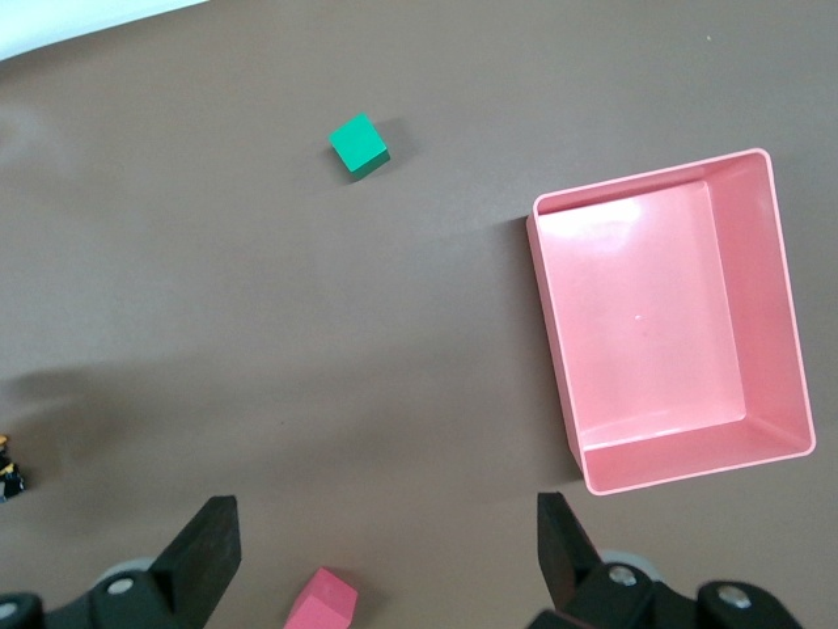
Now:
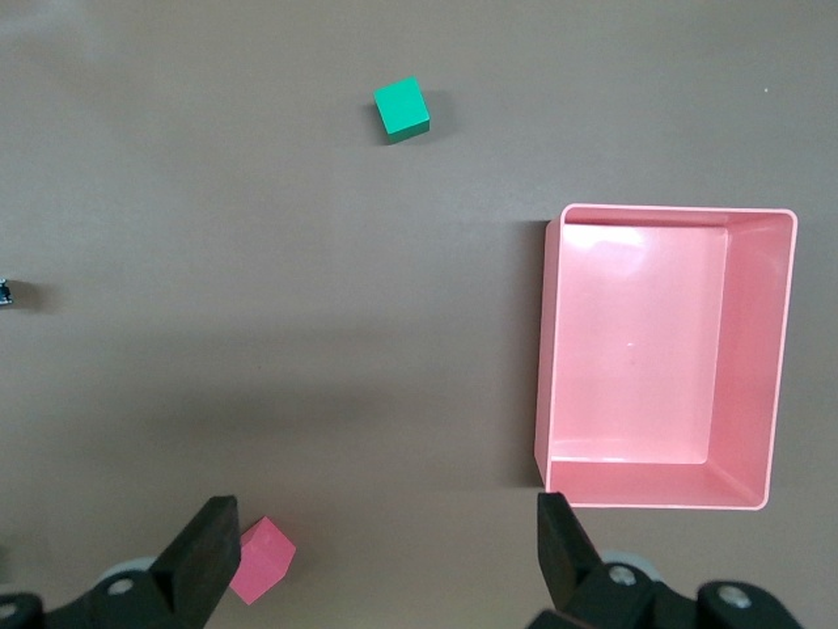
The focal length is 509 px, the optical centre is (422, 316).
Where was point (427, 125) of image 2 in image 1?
[387, 154]
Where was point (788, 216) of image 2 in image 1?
[760, 155]
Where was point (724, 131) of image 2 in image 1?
[677, 87]
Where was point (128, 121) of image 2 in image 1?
[110, 220]
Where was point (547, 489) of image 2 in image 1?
[588, 480]
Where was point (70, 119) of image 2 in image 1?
[57, 232]
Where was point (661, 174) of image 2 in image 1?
[626, 144]
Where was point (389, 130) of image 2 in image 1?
[351, 168]
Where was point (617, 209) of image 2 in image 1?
[586, 189]
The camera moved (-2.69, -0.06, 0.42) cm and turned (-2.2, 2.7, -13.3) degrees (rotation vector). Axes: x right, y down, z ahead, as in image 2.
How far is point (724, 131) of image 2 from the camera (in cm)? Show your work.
Match in image 1: (677, 87)
Lens distortion: small
Without the rotation = (677, 87) rotated by (2.2, -2.7, 13.3) degrees = (699, 131)
Disparity in x = 699 − 724 = -25 px
Pixels from centre = 699 − 422 = 277 px
Depth = (focal length × move right − pixels from centre × move ahead) ÷ disparity = (509 × (-2.69) − 277 × 0.42) ÷ (-25) = (-1369.21 − 116.34) ÷ (-25) = -1485.55 ÷ (-25) = 59.4 cm
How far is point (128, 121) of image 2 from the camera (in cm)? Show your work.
Match in image 1: (110, 220)
Lens distortion: small
Without the rotation = (110, 220) rotated by (2.2, -2.7, 13.3) degrees = (107, 121)
Disparity in x = 107 − 128 = -21 px
Pixels from centre = 107 − 422 = -315 px
Depth = (focal length × move right − pixels from centre × move ahead) ÷ disparity = (509 × (-2.69) − (-315) × 0.42) ÷ (-21) = (-1369.21 − (-132.3)) ÷ (-21) = -1236.91 ÷ (-21) = 58.9 cm
